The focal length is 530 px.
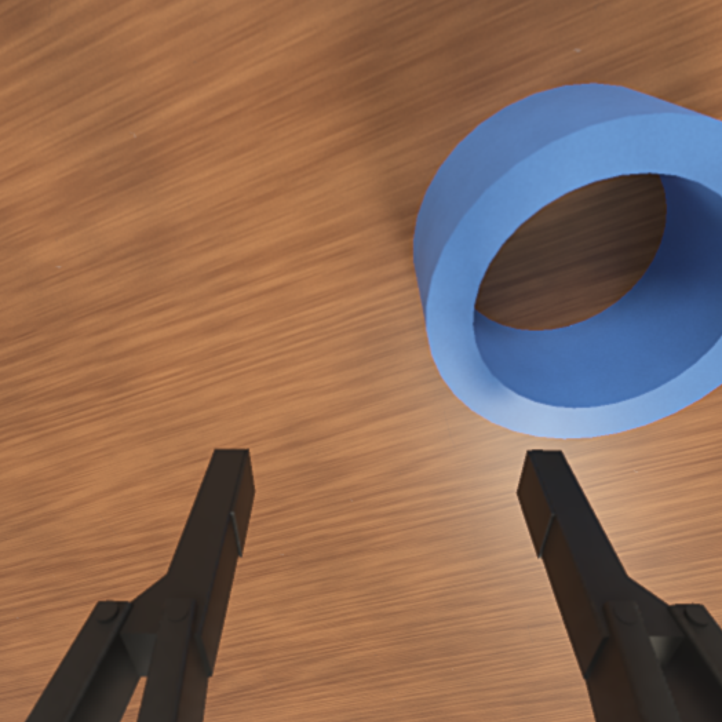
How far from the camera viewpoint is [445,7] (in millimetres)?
150

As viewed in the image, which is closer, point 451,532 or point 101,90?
point 101,90

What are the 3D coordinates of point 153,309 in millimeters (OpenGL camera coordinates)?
(-83, 21, -208)

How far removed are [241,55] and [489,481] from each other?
0.212m

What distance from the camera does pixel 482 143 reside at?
0.155 m

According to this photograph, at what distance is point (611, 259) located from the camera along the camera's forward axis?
0.196m

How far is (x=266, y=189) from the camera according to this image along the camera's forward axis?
18.0 cm

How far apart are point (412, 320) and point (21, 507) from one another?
23.3 cm

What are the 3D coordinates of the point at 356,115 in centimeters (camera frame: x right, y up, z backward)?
(-0.2, 7.8, -16.7)

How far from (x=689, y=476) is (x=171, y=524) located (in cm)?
26.7

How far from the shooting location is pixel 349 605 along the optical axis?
33.0cm

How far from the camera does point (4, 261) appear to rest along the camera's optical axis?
0.196 metres

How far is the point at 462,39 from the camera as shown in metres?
0.155

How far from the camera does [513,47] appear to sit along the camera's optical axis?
0.156 m

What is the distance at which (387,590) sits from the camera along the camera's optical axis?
320 mm

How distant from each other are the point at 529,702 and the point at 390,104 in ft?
1.421

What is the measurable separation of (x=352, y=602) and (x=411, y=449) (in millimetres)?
135

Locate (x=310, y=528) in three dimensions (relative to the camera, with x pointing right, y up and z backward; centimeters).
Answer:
(-2.7, -9.1, -28.7)

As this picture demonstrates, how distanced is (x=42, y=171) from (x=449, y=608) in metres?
0.315
